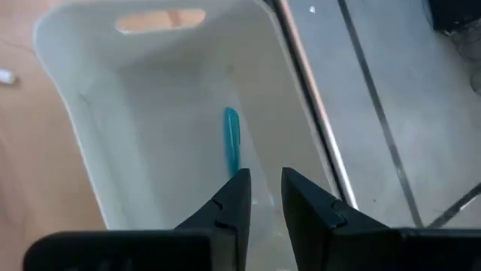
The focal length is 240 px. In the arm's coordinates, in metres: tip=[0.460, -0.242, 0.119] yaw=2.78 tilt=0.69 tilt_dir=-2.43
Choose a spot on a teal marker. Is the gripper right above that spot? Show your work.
Teal marker: at (231, 147)
Spot straight below the gripper: (207, 185)
Gap right in the image: about 0.020 m
Gap up in the image: about 0.034 m
Image right, in the arm's axes = (cos(yaw), sin(yaw)) = (cos(2.78), sin(2.78)) = (-0.935, 0.354)
Image up, in the arm's axes = (-sin(yaw), cos(yaw)) = (-0.354, -0.935)
Move = gap right * image right + gap up * image up = 0.020 * (-0.935, 0.354) + 0.034 * (-0.354, -0.935) = (-0.031, -0.025) m
Goal = tip + move = (0.460, -0.242) + (-0.031, -0.025) = (0.429, -0.267) m
Length of the move = sqrt((-0.031)^2 + (-0.025)^2) = 0.040 m
Lined up (within 0.02 m)? 0.040 >= 0.02, so no
